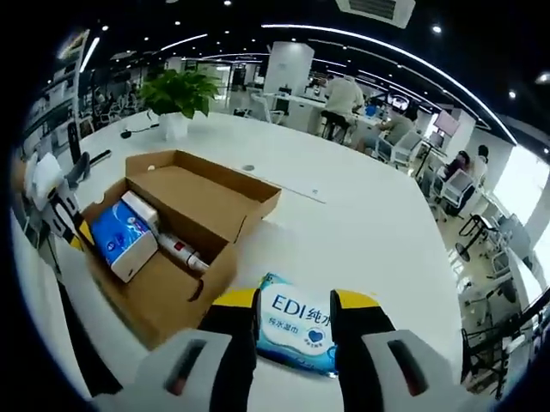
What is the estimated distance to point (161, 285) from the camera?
0.703 feet

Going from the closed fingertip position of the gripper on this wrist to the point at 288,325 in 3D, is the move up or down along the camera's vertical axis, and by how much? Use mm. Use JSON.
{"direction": "down", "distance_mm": 70}

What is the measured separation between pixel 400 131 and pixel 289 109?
1.942 m

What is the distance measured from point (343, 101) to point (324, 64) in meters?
3.777

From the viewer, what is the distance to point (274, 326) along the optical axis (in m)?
0.165

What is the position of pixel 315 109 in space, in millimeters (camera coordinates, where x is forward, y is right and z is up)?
(2781, 463, 1747)

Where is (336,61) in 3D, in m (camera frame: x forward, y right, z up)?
(4.191, 1.509, 4.749)

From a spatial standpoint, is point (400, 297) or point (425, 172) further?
point (425, 172)

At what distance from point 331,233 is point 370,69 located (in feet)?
20.448

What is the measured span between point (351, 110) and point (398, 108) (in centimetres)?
114.6

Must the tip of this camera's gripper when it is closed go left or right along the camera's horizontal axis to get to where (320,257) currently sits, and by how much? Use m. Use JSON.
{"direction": "right", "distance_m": 0.048}

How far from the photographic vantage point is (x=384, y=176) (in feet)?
2.428

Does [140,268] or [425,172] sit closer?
[140,268]

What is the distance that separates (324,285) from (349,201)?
11.48 inches

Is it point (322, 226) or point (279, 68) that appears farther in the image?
point (279, 68)

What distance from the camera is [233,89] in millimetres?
4465

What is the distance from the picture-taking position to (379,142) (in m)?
2.274

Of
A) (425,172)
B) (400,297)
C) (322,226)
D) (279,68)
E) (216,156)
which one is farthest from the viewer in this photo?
(279,68)

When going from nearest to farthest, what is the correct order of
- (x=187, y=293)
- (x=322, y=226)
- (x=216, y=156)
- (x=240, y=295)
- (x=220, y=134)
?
1. (x=240, y=295)
2. (x=187, y=293)
3. (x=322, y=226)
4. (x=216, y=156)
5. (x=220, y=134)

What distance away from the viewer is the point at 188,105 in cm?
54.8

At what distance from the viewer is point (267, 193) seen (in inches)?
13.52

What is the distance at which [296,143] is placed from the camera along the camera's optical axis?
79.8cm

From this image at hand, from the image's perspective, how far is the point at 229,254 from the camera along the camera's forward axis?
209 mm

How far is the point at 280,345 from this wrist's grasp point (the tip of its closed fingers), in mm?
94

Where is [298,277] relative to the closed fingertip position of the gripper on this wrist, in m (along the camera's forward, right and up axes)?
(0.164, 0.005, -0.059)

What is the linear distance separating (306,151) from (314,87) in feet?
16.990

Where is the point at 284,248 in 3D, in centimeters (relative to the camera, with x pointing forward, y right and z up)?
(33.4, -0.9, -7.2)
